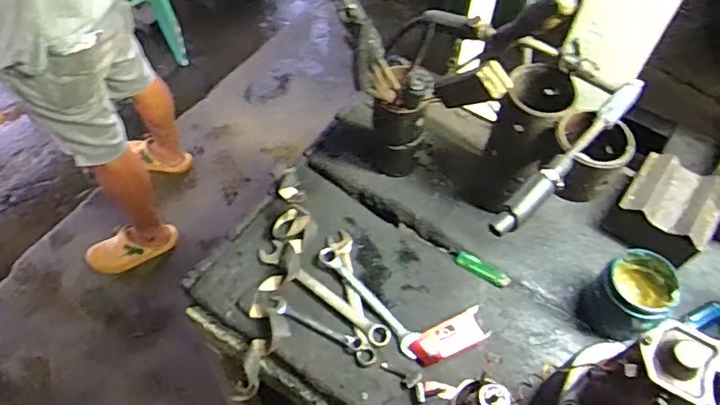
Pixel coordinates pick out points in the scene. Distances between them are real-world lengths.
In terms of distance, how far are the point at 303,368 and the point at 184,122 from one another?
1.70m

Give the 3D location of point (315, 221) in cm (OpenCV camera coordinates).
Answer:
(-6.8, 2.9, 87.8)

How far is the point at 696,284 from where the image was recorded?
33.44 inches

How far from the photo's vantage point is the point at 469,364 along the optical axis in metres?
0.78

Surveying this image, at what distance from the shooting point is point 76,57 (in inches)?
46.17

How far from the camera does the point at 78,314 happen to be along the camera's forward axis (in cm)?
173.8

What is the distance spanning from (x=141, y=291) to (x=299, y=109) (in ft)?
3.08

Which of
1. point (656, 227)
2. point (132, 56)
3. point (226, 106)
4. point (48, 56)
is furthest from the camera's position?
point (226, 106)

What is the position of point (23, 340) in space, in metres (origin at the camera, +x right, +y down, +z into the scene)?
(-0.981, 0.402, 1.654)

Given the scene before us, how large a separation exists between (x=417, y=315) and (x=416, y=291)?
0.04 m

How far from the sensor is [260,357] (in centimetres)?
78.0

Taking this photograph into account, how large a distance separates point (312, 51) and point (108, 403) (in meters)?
1.48

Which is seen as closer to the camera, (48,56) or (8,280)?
(48,56)

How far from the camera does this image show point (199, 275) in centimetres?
83.0

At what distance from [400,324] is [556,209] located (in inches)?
12.49

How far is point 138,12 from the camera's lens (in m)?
2.52

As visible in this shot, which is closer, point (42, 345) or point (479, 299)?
point (479, 299)

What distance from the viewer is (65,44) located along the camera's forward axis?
112.7cm

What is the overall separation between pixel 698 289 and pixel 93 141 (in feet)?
4.34

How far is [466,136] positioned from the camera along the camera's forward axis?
99.1cm

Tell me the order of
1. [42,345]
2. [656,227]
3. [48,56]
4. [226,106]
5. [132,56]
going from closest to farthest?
[656,227] < [48,56] < [132,56] < [42,345] < [226,106]

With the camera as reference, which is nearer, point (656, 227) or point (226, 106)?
point (656, 227)

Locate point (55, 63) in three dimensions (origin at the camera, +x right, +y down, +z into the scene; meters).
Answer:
(-0.616, -0.282, 1.147)
